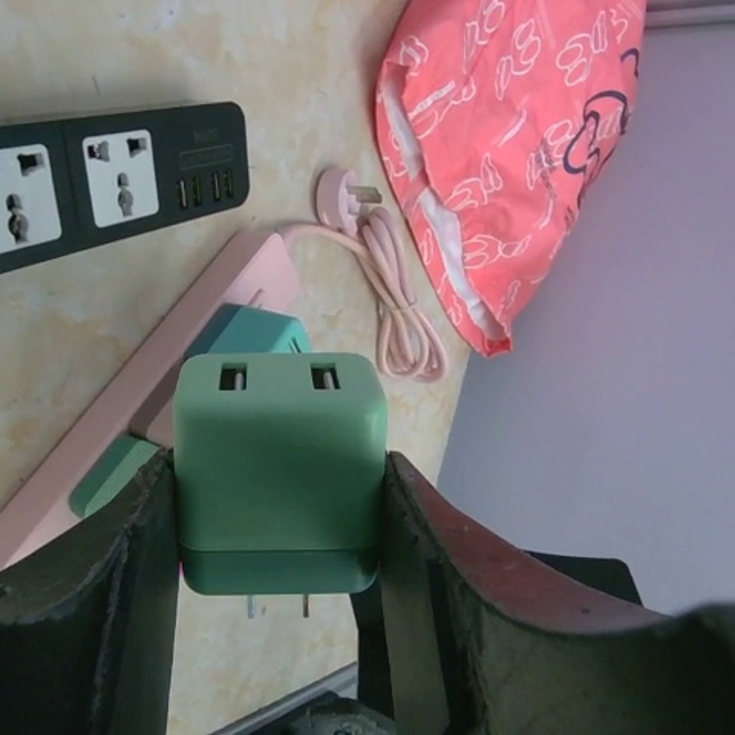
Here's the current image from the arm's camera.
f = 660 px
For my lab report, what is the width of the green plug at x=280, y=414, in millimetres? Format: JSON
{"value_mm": 39}
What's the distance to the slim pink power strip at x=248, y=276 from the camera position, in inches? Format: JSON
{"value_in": 13.5}
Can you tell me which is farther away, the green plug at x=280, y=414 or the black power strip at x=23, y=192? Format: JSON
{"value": "black power strip"}
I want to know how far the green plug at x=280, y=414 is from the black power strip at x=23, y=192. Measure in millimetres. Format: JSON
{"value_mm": 159}
